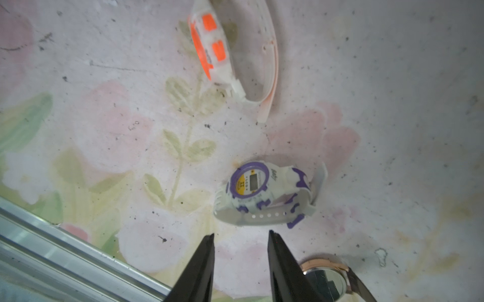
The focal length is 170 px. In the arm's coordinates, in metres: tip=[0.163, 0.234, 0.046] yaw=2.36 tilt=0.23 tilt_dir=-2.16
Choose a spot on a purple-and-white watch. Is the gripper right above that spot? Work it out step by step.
Purple-and-white watch: pixel (249, 183)
Spot straight below the gripper: (242, 206)
Offset right in the image ≈ 0.005 m
Offset up in the image ≈ 0.028 m
Image right, in the arm's axes = (cos(yaw), sin(yaw)) = (cos(2.36), sin(2.36)) = (-0.710, 0.704)
Image up, in the arm's axes = (-sin(yaw), cos(yaw)) = (-0.704, -0.710)
Move = offset right * image right + offset up * image up = 0.005 * (-0.710, 0.704) + 0.028 * (-0.704, -0.710) = (-0.023, -0.016) m
New position = tip + move = (0.163, 0.234) + (-0.023, -0.016) = (0.140, 0.218) m
Length of the move = sqrt((-0.023)^2 + (-0.016)^2) = 0.028 m
Lined up (within 0.02 m)? 0.028 >= 0.02, so no
